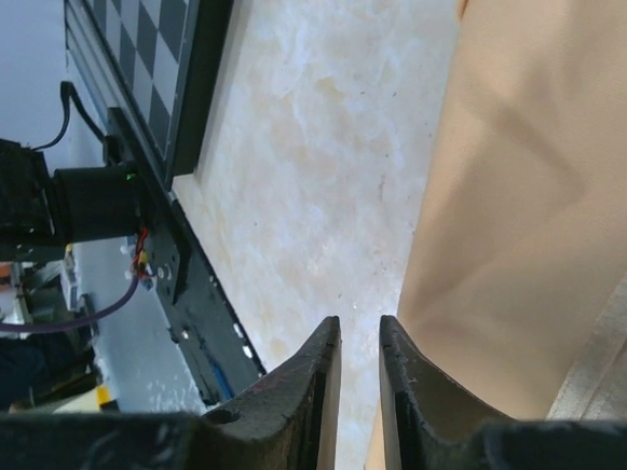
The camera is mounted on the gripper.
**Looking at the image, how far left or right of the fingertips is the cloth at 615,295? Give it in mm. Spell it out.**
Right by sixty-seven millimetres.

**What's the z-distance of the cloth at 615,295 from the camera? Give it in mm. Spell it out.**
One hundred twenty-one millimetres.

